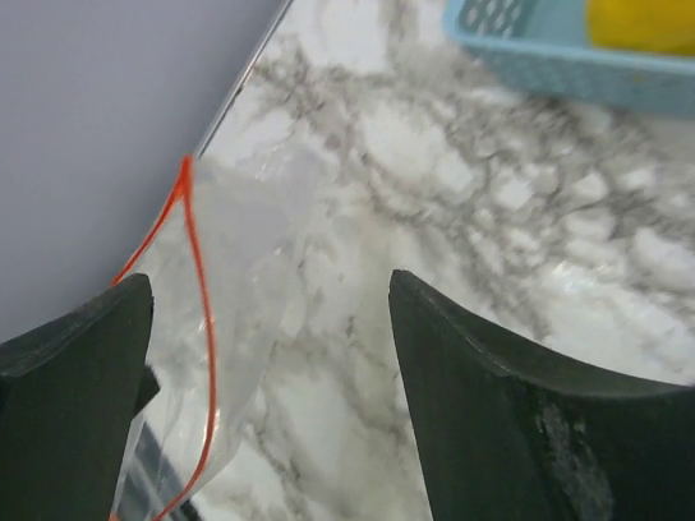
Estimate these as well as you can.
quick check: the yellow pepper left or right of the tool tip
Tell me briefly. Answer: In this image, the yellow pepper sits on the gripper's right.
Still short of the yellow pepper after the jaws advance 30 cm straight ahead? Answer: no
